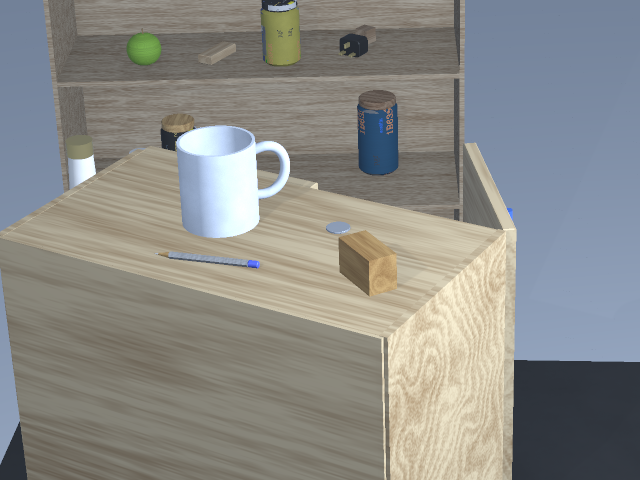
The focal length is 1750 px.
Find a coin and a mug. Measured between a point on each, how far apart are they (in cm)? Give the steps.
Coin: at (338, 227), depth ≈ 171.4 cm
Mug: at (223, 180), depth ≈ 168.1 cm
Difference in the image plane ≈ 11.9 cm
Depth difference = 171.4 − 168.1 = 3.3 cm
Straight-line distance = √(difference in the image plane² + depth difference²) = √(11.9² + 3.3²) = 12.3 cm
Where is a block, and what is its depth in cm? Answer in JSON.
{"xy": [367, 263], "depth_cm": 157.6}
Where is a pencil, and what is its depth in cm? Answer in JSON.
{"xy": [210, 259], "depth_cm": 165.5}
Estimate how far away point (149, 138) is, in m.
3.533
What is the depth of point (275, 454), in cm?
164.4
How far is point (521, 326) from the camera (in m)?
3.965
